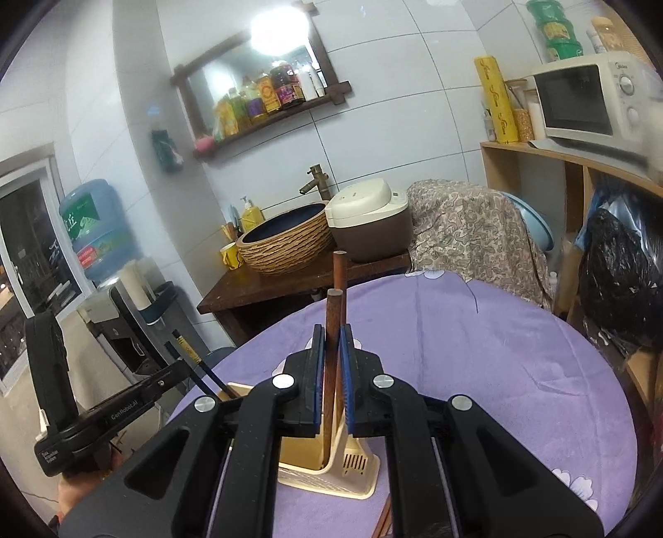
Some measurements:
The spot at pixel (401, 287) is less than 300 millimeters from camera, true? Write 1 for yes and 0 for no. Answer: 0
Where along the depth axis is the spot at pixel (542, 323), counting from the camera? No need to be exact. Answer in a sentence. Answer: The camera sees the spot at pixel (542, 323) at a depth of 295 millimeters.
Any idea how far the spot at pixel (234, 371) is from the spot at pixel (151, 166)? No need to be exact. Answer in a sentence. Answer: A straight line from the spot at pixel (234, 371) to the spot at pixel (151, 166) would be 831 millimeters long.
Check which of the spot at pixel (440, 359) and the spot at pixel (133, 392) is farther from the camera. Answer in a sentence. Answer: In terms of distance to the camera, between the spot at pixel (440, 359) and the spot at pixel (133, 392) the larger belongs to the spot at pixel (440, 359).
